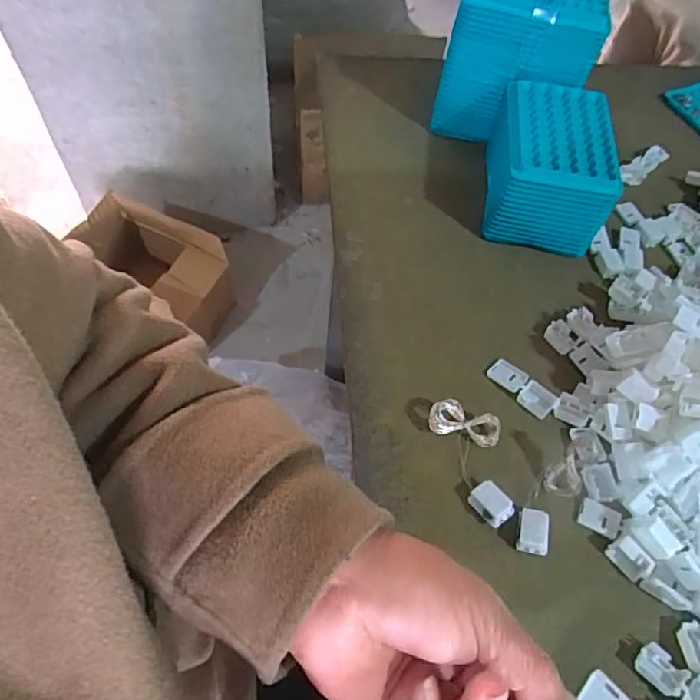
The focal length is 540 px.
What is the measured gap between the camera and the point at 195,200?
4.075ft

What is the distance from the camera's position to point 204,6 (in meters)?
0.871

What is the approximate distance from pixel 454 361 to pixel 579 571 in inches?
6.79

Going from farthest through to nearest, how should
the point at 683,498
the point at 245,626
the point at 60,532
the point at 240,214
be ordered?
the point at 240,214, the point at 683,498, the point at 245,626, the point at 60,532

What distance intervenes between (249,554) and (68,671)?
0.067 meters

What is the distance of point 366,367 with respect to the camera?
0.426 m

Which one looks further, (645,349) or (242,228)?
(242,228)

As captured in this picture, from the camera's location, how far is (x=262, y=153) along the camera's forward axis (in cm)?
115.6

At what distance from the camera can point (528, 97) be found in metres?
0.496

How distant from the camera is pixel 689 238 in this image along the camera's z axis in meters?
0.505

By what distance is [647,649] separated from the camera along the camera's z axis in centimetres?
33.6

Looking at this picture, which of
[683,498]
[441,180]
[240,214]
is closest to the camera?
[683,498]

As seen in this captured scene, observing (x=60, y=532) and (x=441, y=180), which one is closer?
(x=60, y=532)

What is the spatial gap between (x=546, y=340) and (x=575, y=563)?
0.173 metres

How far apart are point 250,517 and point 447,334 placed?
277 millimetres

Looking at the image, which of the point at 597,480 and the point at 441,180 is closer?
the point at 597,480

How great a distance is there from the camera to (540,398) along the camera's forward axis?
0.416 metres

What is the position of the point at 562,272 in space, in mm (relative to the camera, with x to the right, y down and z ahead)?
(191, -69, 490)

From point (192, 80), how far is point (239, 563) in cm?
98.3

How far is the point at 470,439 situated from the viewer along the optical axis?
1.308 ft

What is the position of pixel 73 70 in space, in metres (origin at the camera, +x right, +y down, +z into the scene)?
(-0.479, -0.485, 0.943)

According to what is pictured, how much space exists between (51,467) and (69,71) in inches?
40.03

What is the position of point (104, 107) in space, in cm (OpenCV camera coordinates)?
(-45.8, -45.2, 101.4)
